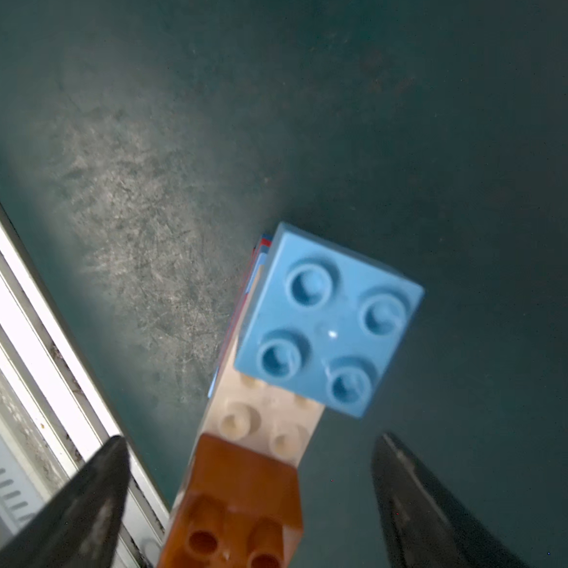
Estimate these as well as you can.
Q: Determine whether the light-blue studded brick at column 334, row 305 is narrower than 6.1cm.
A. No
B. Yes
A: B
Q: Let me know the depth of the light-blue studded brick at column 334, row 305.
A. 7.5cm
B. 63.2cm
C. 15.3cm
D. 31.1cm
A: A
